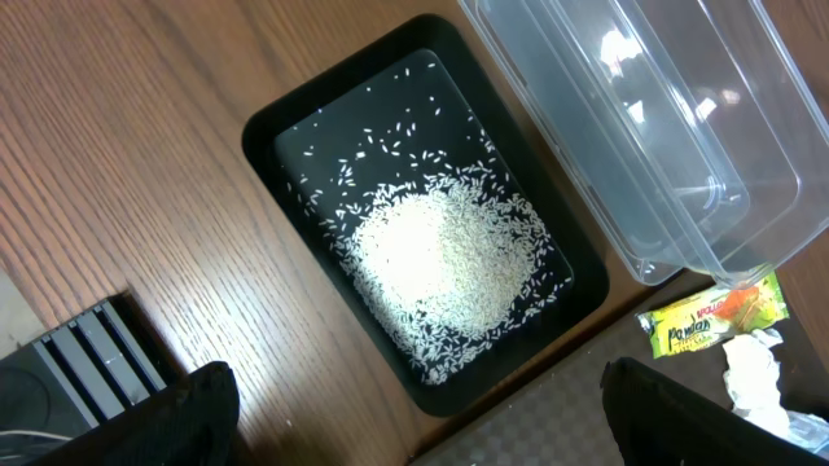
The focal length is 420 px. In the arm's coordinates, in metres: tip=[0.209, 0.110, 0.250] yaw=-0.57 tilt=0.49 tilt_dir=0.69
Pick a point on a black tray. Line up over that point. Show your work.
Black tray: pixel (428, 33)
Going straight down, the gripper lands at: (365, 277)
Error right in the image ~ 0.046 m
Error up in the image ~ 0.202 m
Image right, in the arm's axes = (cos(yaw), sin(yaw)) = (cos(-0.57), sin(-0.57)) = (0.842, -0.540)
Image up, in the arm's axes = (-sin(yaw), cos(yaw)) = (0.540, 0.842)
Move = error right * image right + error up * image up = 0.046 * (0.842, -0.540) + 0.202 * (0.540, 0.842) = (0.148, 0.145) m
Target = tip + move = (0.209, 0.110) + (0.148, 0.145) = (0.357, 0.255) m
Distance to move = sqrt(0.148**2 + 0.145**2) = 0.207 m
Lined up before the move (within 0.02 m)? 0.207 >= 0.02, so no
